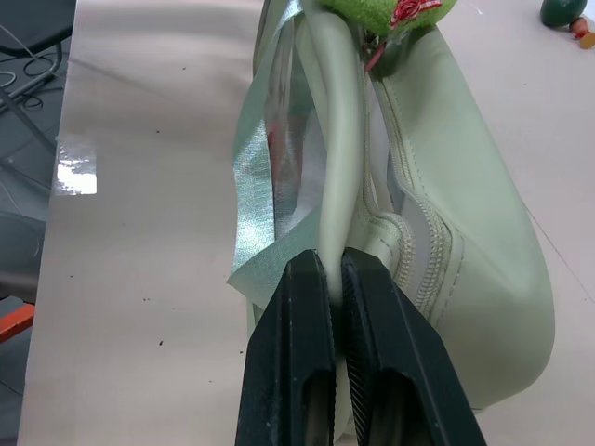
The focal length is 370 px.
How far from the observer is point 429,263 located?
0.10 metres

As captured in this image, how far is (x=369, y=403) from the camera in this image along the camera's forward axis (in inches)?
2.47

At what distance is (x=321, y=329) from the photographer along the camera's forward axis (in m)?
0.07

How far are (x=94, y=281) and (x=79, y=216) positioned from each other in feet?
0.18

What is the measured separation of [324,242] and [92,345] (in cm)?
18.7

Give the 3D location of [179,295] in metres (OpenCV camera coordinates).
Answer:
(-0.073, 0.047, 0.236)

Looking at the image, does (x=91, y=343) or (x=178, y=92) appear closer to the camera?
(x=91, y=343)

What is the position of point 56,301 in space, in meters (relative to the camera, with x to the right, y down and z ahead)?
(-0.145, 0.049, 0.223)

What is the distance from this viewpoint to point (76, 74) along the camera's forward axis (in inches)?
13.73

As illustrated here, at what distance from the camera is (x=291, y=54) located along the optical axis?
17.3 centimetres

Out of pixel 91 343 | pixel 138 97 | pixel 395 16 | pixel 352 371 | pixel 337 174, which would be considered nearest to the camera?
pixel 352 371

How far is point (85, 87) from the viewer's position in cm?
33.9

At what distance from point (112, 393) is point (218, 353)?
0.195 feet

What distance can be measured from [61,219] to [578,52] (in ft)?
2.21

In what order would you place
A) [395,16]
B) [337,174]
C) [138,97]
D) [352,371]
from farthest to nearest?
[138,97] → [395,16] → [337,174] → [352,371]

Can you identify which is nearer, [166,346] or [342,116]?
[342,116]

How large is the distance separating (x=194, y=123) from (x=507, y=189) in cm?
27.7

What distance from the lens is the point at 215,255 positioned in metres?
0.26

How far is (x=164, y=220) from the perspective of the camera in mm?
267

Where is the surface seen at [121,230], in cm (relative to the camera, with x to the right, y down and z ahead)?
(-12.1, 0.6, 25.7)

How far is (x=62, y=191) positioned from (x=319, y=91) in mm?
228

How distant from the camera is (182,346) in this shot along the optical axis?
21.8 centimetres
